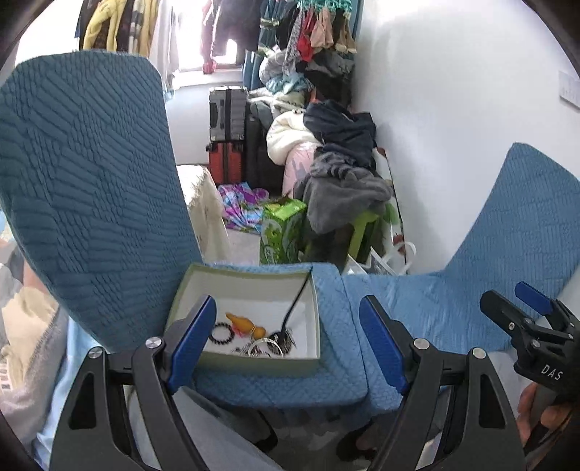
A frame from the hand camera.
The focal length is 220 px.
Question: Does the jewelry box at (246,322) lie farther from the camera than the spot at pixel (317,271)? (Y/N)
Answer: N

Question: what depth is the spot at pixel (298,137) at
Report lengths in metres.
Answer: That's 1.071 metres.

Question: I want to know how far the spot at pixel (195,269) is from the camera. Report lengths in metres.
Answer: Roughly 0.408 metres.

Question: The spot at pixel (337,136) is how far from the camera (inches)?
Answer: 37.7 inches, roughly.

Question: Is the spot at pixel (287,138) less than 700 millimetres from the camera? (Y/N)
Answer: N

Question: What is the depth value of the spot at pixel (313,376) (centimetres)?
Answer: Roughly 34.7 centimetres from the viewpoint.

